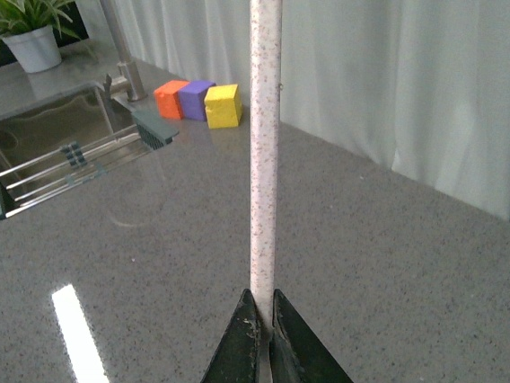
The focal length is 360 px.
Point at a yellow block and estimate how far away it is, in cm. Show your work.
Pixel: (224, 107)
Opposite edges: (220, 85), (226, 127)
Size in the image = sqrt((226 - 220)^2 + (127 - 85)^2) = 42 px
Real size ≈ 8.6 cm
Distance = focal length * real size / size in the image = 360 * 8.6 / 42 = 73.7 cm
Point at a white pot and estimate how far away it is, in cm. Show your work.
Pixel: (34, 48)
Opposite edges: (14, 56), (56, 45)
Size in the image = sqrt((56 - 14)^2 + (56 - 45)^2) = 43 px
Real size ≈ 15.5 cm
Distance = focal length * real size / size in the image = 360 * 15.5 / 43 = 129.8 cm
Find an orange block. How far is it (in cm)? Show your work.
Pixel: (167, 93)
Opposite edges: (166, 117), (172, 80)
Size in the image = sqrt((172 - 166)^2 + (117 - 80)^2) = 37 px
Real size ≈ 8.2 cm
Distance = focal length * real size / size in the image = 360 * 8.2 / 37 = 79.8 cm
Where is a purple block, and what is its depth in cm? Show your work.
Pixel: (191, 94)
Opposite edges: (188, 118), (198, 80)
Size in the image = sqrt((198 - 188)^2 + (118 - 80)^2) = 39 px
Real size ≈ 8.3 cm
Distance = focal length * real size / size in the image = 360 * 8.3 / 39 = 76.6 cm
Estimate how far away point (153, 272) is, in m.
0.448
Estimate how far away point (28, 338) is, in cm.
40.4
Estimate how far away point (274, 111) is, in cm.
7.8
